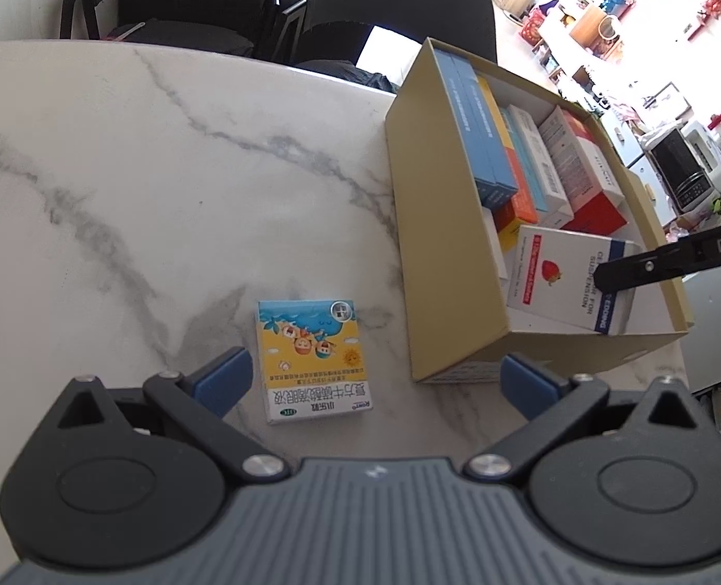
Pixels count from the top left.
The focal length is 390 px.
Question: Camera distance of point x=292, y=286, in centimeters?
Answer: 28.5 cm.

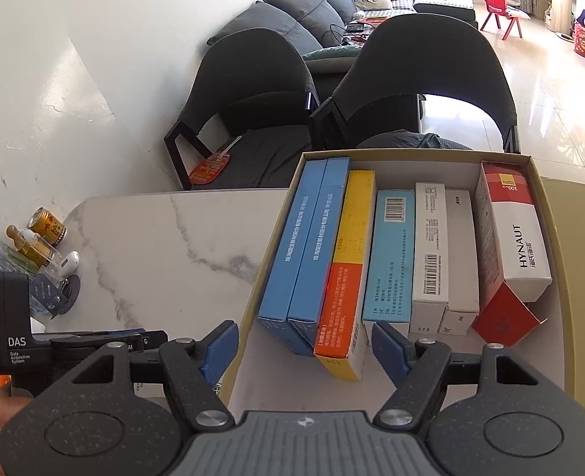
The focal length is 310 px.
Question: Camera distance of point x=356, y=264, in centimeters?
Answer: 24.7 cm.

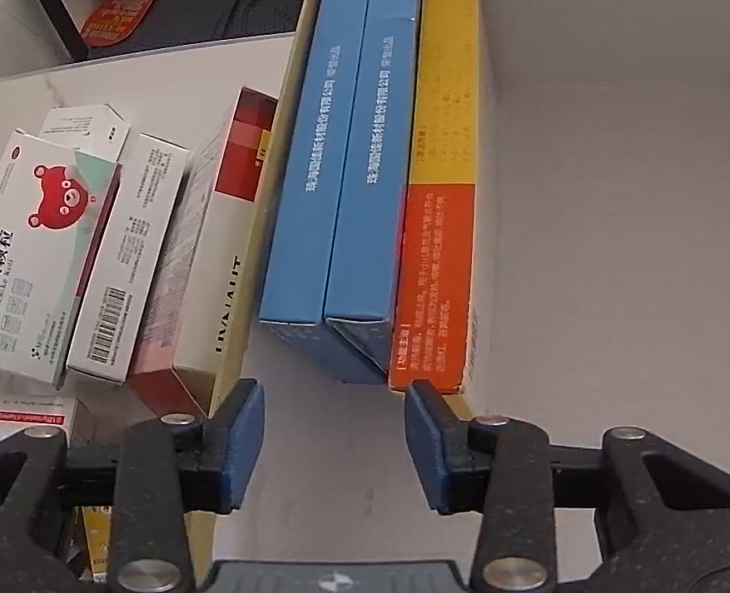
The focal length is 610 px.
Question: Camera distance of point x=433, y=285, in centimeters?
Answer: 21.4 cm.

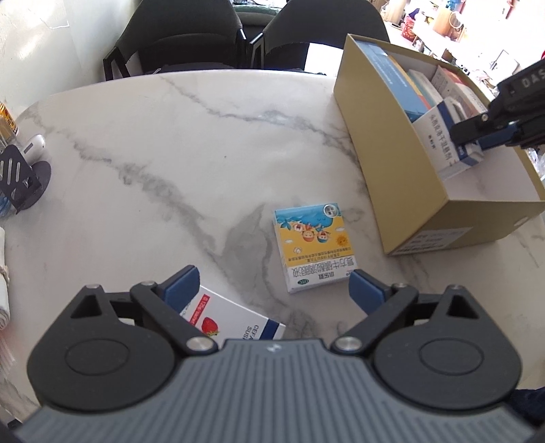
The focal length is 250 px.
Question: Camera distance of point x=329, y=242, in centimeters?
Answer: 23.3 cm.

